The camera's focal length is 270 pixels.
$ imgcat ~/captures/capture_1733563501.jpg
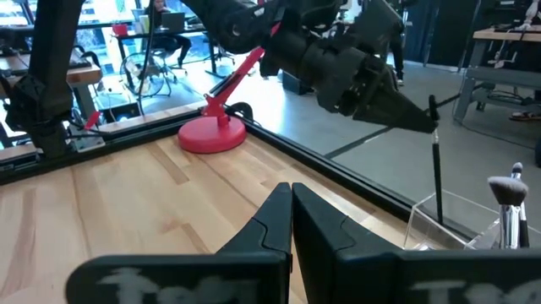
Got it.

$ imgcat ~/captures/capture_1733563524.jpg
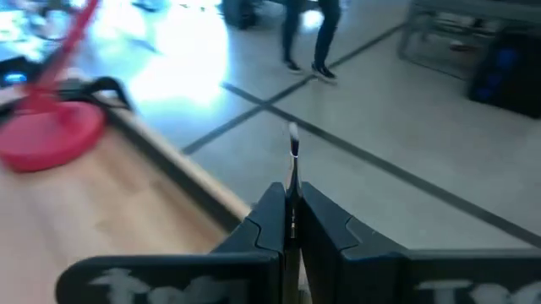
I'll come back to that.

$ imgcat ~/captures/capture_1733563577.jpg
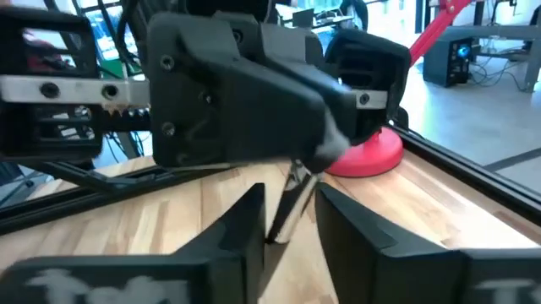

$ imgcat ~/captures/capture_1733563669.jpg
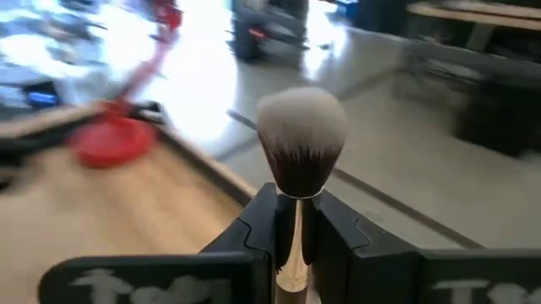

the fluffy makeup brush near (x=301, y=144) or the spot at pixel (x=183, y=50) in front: The fluffy makeup brush near (x=301, y=144).
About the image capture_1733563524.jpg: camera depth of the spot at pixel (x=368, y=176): 4.9 ft.
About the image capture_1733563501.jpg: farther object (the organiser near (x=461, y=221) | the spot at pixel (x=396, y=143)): The spot at pixel (x=396, y=143).
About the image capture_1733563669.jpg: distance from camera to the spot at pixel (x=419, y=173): 6.0 ft.
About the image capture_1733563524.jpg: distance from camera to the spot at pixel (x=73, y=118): 1.4 ft.
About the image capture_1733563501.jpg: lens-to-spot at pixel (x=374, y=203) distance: 1.3 ft.
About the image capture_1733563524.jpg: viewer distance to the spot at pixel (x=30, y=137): 1.3 ft.
